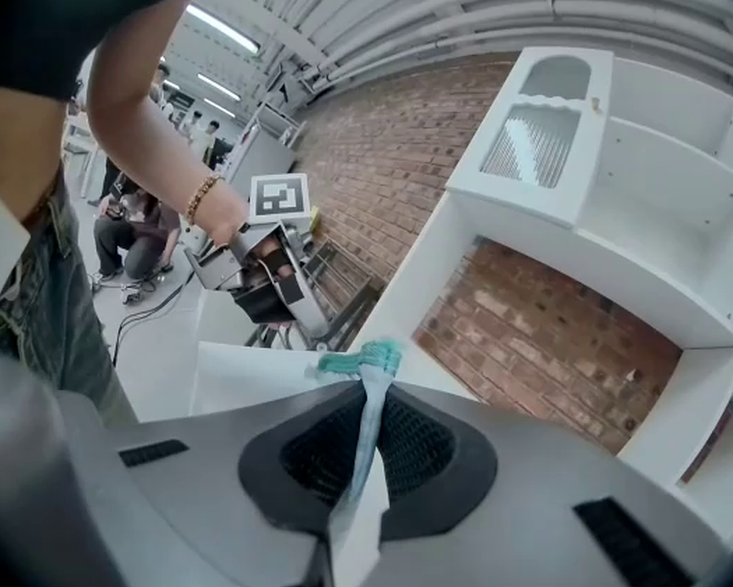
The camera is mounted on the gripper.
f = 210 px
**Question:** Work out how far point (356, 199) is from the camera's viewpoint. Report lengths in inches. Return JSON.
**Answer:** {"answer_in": 47.6}

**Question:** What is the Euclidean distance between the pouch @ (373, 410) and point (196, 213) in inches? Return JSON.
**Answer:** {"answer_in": 10.0}

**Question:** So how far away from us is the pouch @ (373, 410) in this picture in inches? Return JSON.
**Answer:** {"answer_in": 3.8}

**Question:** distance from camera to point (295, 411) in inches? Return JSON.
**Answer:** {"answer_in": 2.7}

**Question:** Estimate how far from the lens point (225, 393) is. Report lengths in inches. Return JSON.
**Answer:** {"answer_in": 10.9}

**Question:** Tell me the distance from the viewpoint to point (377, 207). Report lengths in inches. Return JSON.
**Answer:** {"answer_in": 42.1}

